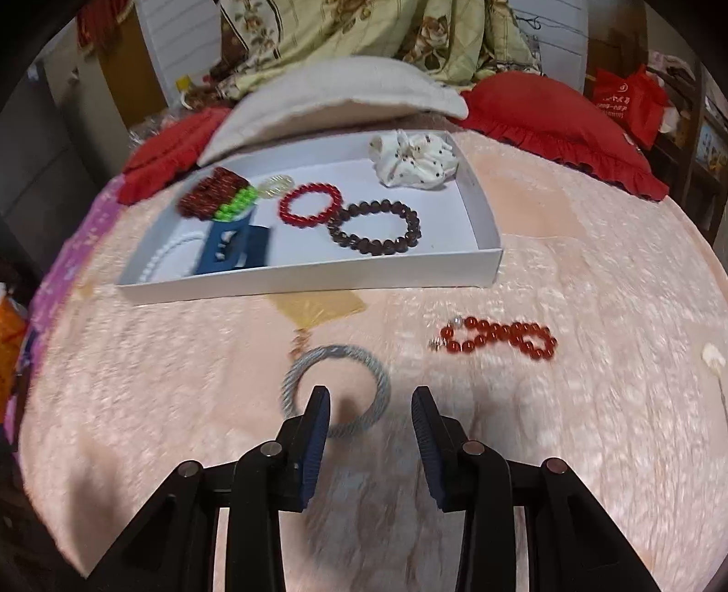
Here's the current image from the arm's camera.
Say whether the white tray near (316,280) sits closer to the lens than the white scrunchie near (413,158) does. yes
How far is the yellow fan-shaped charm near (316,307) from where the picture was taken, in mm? It's 186 millimetres away.
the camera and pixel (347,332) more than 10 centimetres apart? yes
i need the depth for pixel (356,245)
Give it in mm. Pixel (356,245) sits about 211 millimetres away.
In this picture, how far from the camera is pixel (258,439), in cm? I'd say 13.5 centimetres.
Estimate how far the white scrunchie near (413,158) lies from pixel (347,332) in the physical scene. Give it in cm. Just about 18.2 centimetres.
